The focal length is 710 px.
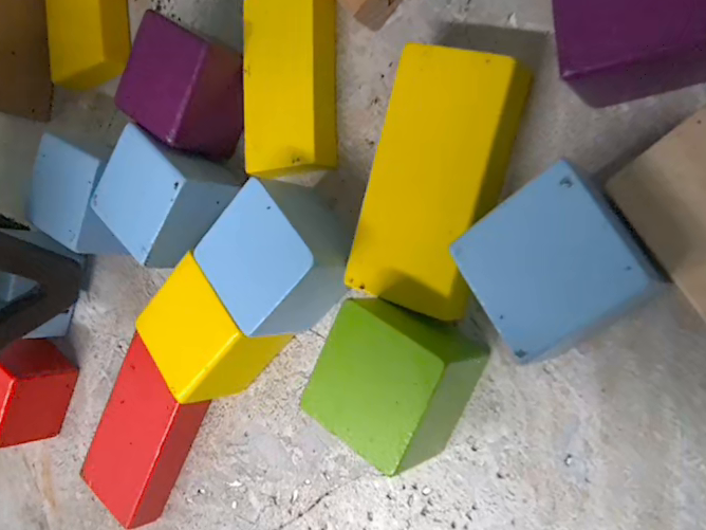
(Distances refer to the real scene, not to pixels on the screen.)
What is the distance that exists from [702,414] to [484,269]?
57 mm

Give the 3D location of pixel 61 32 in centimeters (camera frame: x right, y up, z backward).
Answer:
(-10.6, 7.8, -25.0)

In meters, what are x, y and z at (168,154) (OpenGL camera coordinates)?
(-0.055, 0.030, -0.205)

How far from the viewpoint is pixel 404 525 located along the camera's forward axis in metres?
0.20

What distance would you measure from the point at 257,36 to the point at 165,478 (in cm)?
13.5

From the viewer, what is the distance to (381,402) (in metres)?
0.17

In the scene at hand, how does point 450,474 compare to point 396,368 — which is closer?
point 396,368

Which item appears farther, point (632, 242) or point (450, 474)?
point (450, 474)

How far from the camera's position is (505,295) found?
6.15 inches

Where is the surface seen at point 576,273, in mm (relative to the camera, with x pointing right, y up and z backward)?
(44, -2, -150)

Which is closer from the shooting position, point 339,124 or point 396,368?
point 396,368

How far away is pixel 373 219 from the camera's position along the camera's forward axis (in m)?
0.19

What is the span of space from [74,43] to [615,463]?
0.693 ft

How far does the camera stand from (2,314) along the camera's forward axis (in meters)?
0.23

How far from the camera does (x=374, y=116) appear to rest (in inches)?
8.13

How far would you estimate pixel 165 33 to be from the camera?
0.20 m

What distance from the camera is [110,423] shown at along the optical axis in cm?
23.1

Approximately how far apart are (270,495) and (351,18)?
136 millimetres

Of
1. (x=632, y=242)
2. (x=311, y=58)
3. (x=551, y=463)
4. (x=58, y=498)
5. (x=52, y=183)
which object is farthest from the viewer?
(x=58, y=498)

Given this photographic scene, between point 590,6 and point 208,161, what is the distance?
4.67 inches

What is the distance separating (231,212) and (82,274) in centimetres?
10.1

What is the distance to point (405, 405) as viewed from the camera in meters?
0.17

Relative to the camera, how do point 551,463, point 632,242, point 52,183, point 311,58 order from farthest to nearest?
point 52,183
point 311,58
point 551,463
point 632,242
